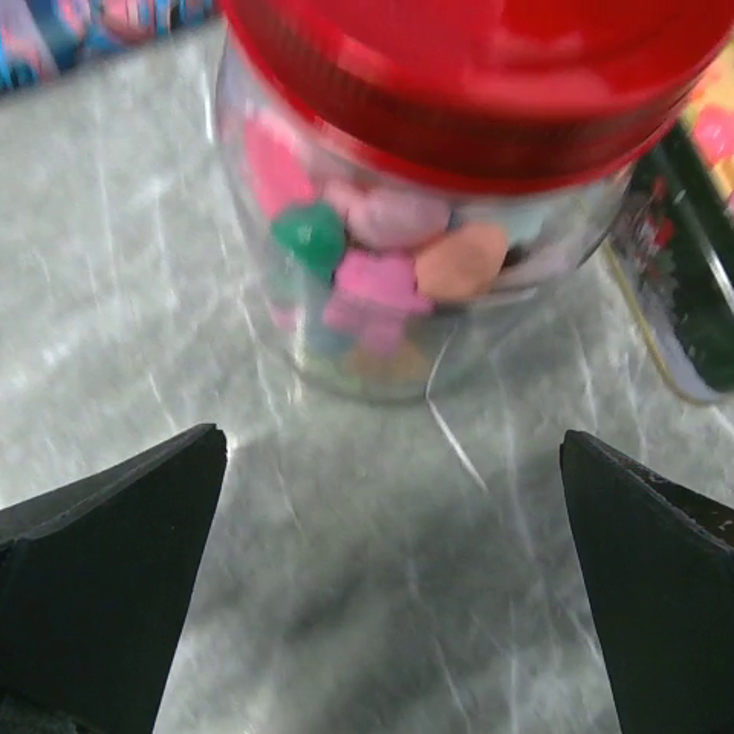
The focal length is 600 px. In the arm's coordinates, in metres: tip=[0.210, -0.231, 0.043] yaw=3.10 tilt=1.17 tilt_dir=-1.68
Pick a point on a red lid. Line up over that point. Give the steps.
Red lid: at (467, 95)
Where the gripper would land: (378, 458)
Gap right in the picture ≈ -0.005 m, after correcting for the viewing angle (in raw pixels, the point is right of the landing spot)
Gap up in the picture ≈ 0.018 m
Picture right, in the arm's axes = (cos(yaw), sin(yaw)) = (cos(3.10), sin(3.10)) = (-0.999, 0.042)
Picture up, in the arm's axes = (-sin(yaw), cos(yaw)) = (-0.042, -0.999)
Move = gap right × picture right + gap up × picture up = -0.005 × (-0.999, 0.042) + 0.018 × (-0.042, -0.999) = (0.004, -0.018) m
Target = tip + move = (0.210, -0.231) + (0.004, -0.018) = (0.214, -0.249) m
Length of the move = √(0.004² + (-0.018)²) = 0.018 m
Already lined up (within 0.02 m)? 0.018 < 0.02, so yes
